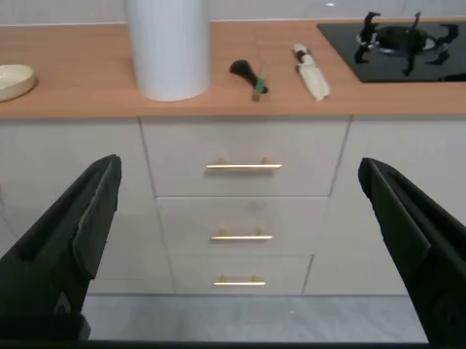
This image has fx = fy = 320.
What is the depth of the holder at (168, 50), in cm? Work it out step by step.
True size ≈ 12.8 cm
Edges: (132, 51), (209, 49)
Size in the image = √((209 - 132)² + (51 - 49)²) = 77 px
Distance from the camera = focal length × true size / size in the image = 320 × 12.8 / 77 = 53.2 cm
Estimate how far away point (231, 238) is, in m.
0.75
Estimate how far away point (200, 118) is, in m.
0.56
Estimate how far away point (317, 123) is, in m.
0.57
